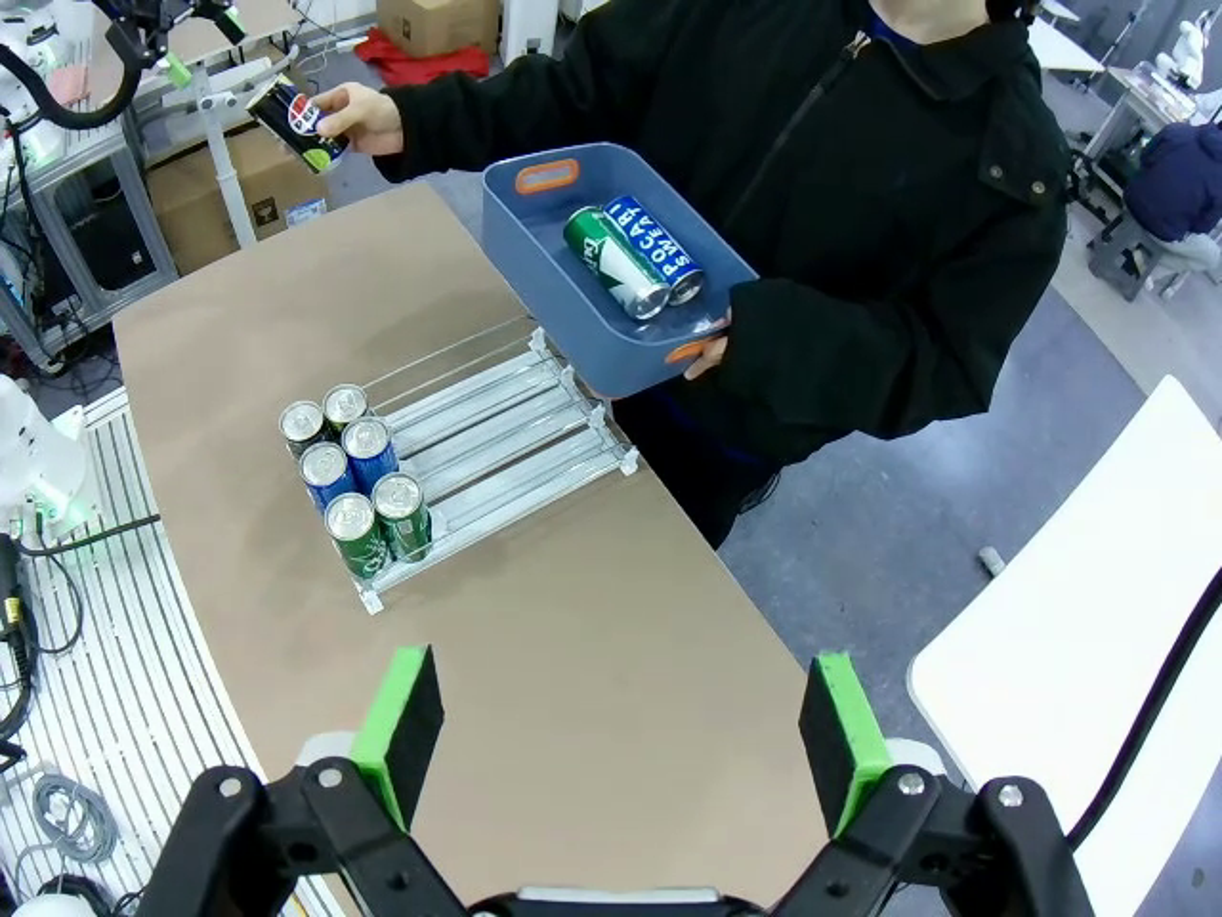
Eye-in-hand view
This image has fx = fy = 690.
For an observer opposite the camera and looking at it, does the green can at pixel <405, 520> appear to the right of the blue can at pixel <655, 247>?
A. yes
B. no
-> A
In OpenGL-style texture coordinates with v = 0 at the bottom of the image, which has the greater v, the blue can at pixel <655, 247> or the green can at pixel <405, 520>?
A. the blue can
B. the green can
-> A
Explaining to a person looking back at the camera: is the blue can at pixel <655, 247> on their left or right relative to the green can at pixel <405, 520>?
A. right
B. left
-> B
